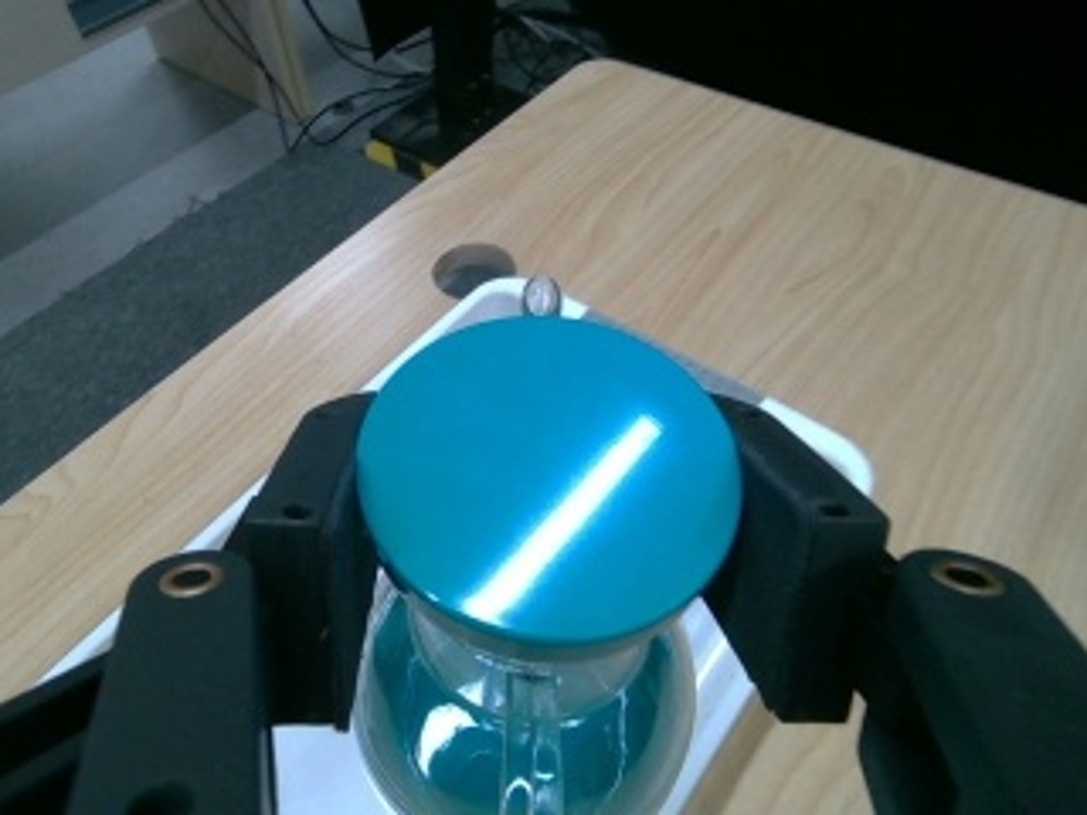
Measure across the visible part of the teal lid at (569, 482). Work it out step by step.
Actual size ≈ 4.1 cm
Endpoints: (358, 482), (738, 482)
Apparent size = 738 - 358 = 380 px
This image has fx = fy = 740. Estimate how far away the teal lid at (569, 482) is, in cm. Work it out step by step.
Distance = focal length * actual size / apparent size = 740 * 4.1 / 380 = 8.0 cm
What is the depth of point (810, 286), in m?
0.409
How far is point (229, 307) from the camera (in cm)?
131.5
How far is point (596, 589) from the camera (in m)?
0.072
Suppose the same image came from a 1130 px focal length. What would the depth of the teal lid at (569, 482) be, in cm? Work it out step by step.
Distance = focal length * actual size / apparent size = 1130 * 4.1 / 380 = 12.2 cm
